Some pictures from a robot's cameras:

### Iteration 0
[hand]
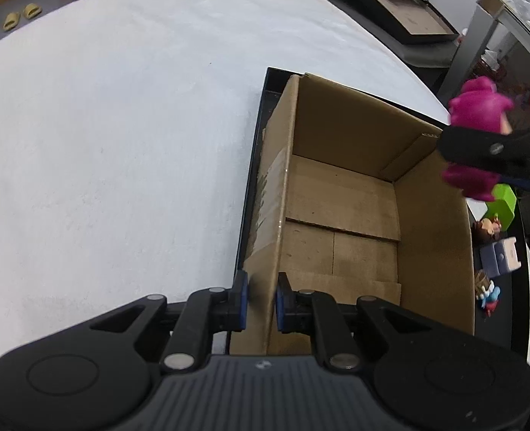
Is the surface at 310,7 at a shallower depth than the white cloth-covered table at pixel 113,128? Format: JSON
{"result": false}

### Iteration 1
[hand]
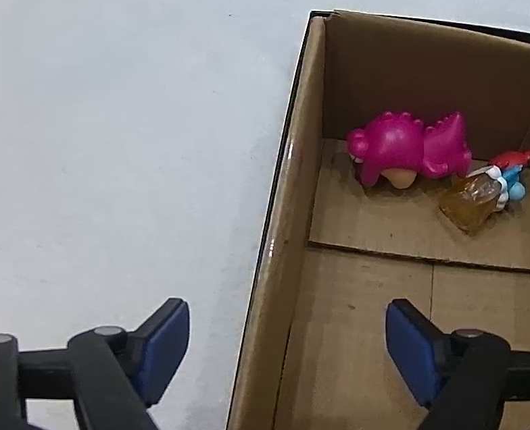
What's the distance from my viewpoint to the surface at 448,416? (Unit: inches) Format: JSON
{"result_in": 2.7}
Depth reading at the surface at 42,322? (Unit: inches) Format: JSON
{"result_in": 9.9}
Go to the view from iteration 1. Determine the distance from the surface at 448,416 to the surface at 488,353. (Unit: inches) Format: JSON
{"result_in": 1.0}

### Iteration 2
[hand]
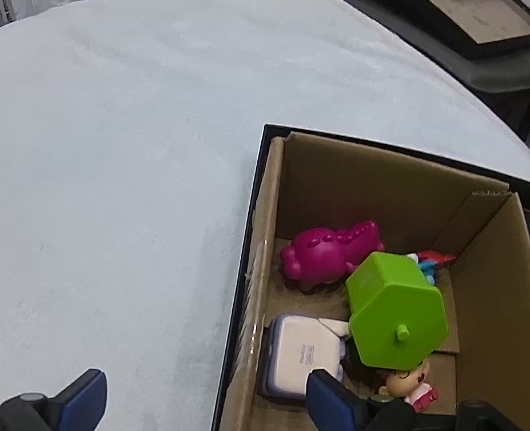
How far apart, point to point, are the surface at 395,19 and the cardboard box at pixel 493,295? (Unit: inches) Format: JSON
{"result_in": 19.9}
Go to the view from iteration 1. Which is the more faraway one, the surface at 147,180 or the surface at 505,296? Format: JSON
{"result": "surface at 147,180"}
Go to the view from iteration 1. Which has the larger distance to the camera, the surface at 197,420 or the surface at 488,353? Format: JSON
{"result": "surface at 197,420"}
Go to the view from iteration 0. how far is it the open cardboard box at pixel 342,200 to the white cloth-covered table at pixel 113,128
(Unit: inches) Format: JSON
{"result_in": 8.9}
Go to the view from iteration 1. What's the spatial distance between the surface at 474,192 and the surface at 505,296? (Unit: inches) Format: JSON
{"result_in": 2.1}
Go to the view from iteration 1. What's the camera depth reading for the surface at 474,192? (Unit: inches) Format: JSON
{"result_in": 8.8}
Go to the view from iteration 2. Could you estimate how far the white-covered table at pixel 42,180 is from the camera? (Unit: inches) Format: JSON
{"result_in": 11.9}
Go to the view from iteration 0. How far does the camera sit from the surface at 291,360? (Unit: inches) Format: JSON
{"result_in": 2.4}
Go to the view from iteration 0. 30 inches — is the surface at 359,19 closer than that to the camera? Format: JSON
{"result": true}
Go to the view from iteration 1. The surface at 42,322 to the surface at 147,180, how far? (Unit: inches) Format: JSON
{"result_in": 4.0}
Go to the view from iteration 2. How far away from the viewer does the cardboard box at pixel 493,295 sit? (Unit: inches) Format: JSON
{"result_in": 8.7}
